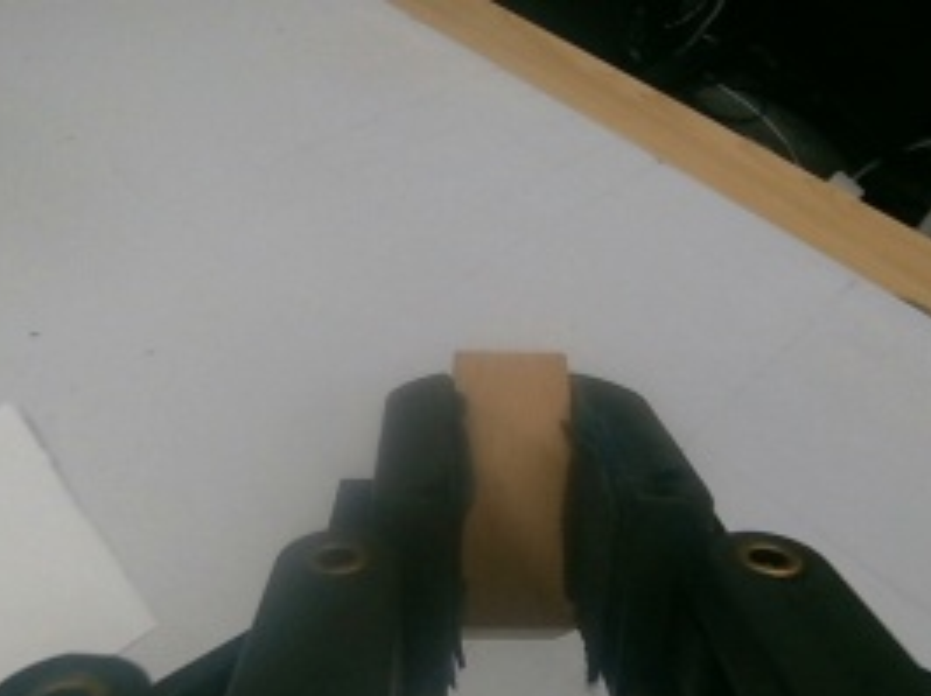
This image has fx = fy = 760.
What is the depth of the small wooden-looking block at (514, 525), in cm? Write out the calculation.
True size ≈ 3.6 cm
Opposite edges: (512, 350), (516, 634)
Size in the image = √((516 - 512)² + (634 - 350)²) = 284 px
Distance = focal length × true size / size in the image = 760 × 3.6 / 284 = 9.6 cm
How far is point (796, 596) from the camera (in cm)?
6.6
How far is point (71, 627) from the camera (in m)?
0.222
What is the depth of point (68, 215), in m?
0.336
